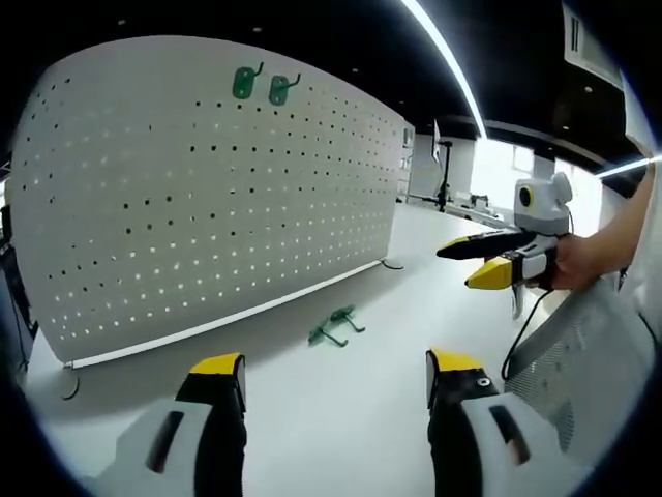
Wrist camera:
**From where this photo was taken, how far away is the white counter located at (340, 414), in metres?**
Estimated at 0.172 m.

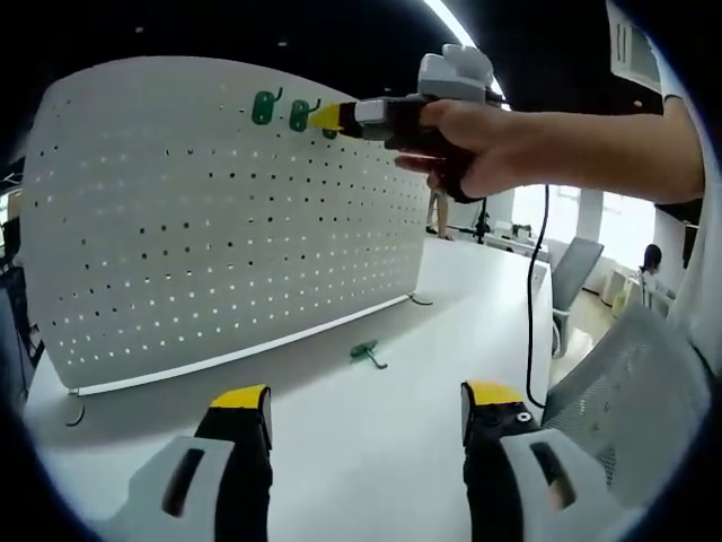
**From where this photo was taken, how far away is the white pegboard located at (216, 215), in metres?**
Estimated at 0.216 m.

